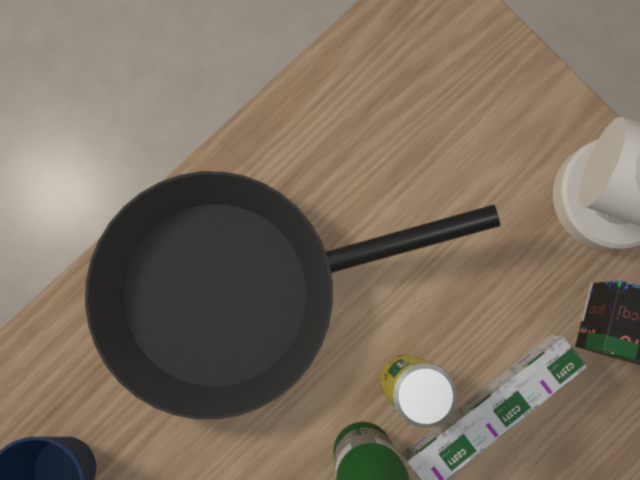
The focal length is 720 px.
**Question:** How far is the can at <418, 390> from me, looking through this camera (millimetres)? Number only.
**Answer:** 596

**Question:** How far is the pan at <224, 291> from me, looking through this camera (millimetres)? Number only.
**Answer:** 733

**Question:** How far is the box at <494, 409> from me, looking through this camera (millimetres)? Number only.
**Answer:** 682

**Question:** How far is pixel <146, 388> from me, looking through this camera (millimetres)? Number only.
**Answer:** 694

